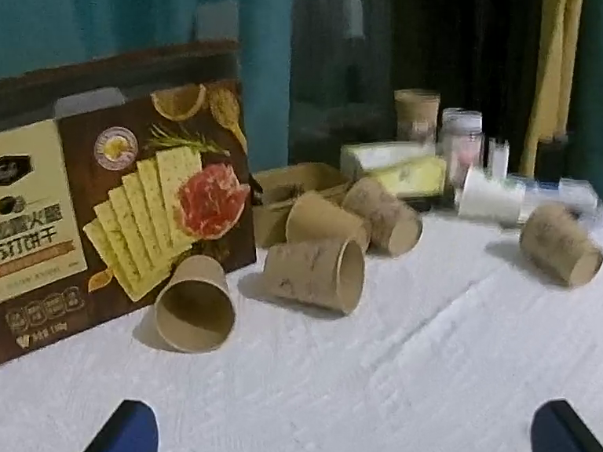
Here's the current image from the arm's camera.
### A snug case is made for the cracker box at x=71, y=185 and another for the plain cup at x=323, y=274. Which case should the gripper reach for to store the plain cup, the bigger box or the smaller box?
The smaller box

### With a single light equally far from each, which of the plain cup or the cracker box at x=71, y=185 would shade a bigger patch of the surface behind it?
The cracker box

